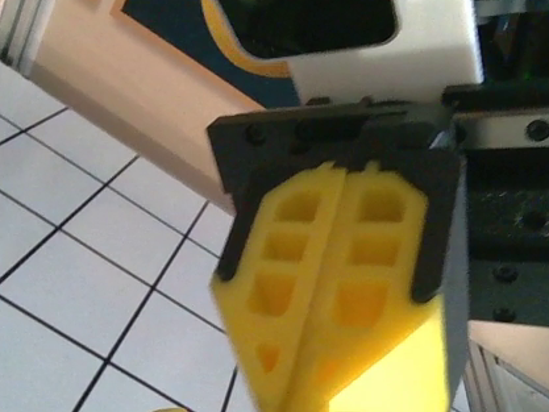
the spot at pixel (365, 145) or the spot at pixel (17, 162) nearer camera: the spot at pixel (365, 145)
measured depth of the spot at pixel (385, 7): 4.7 inches
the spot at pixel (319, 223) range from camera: 4.7 inches
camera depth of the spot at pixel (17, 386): 12.8 inches
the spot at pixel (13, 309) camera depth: 14.5 inches
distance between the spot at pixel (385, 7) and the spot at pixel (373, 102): 1.4 inches
